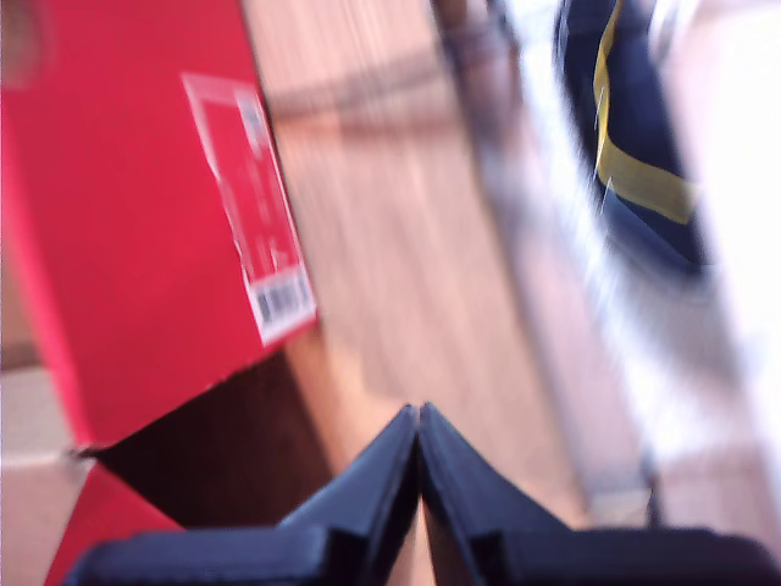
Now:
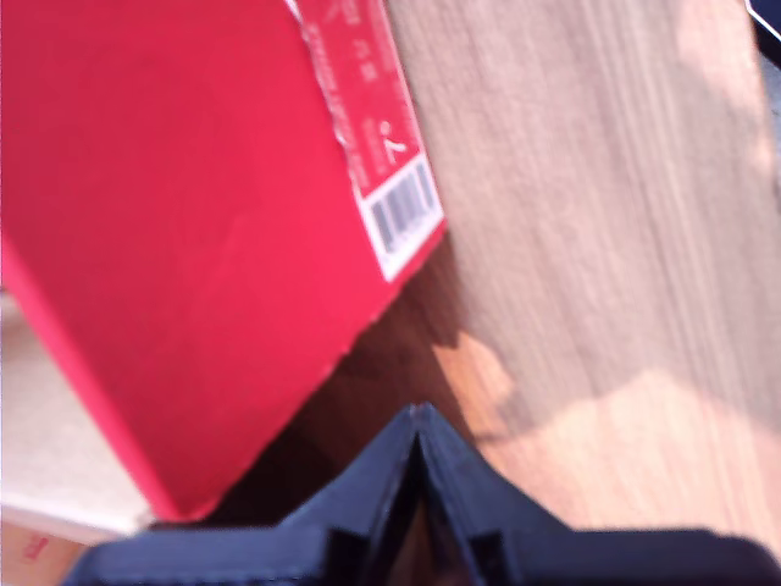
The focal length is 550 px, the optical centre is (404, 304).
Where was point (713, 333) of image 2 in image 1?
[490, 422]
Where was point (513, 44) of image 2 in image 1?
[363, 230]
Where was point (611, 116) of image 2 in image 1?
[420, 277]
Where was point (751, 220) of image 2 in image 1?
[502, 346]
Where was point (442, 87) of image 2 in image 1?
[321, 250]
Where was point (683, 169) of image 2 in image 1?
[462, 312]
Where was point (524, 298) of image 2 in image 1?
[372, 395]
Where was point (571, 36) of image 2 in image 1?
[396, 230]
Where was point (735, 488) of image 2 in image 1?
hidden
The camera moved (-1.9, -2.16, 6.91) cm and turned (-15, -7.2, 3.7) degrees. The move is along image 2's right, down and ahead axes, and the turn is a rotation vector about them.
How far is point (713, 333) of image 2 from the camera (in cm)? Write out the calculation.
In image 1: (490, 422)
Lens distortion: small
With the camera's turn undone = (490, 422) rotated by (15, 7.2, -3.7) degrees = (563, 269)
Shift in x = 563 - 713 = -150 px
Pixels from centre = 563 - 404 = 159 px
Depth = (focal length * move right - pixels from centre * move ahead) / shift = (550 * (-1.9) - 159 * 6.91) / (-150) = (-1045 - 1098.69) / (-150) = -2143.69 / (-150) = 14.3 cm
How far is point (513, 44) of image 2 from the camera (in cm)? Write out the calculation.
In image 1: (363, 230)
Lens distortion: small
With the camera's turn undone = (363, 230) rotated by (15, 7.2, -3.7) degrees = (422, 75)
Shift in x = 422 - 513 = -91 px
Pixels from centre = 422 - 404 = 18 px
Depth = (focal length * move right - pixels from centre * move ahead) / shift = (550 * (-1.9) - 18 * 6.91) / (-91) = (-1045 - 124.38) / (-91) = -1169.38 / (-91) = 12.9 cm
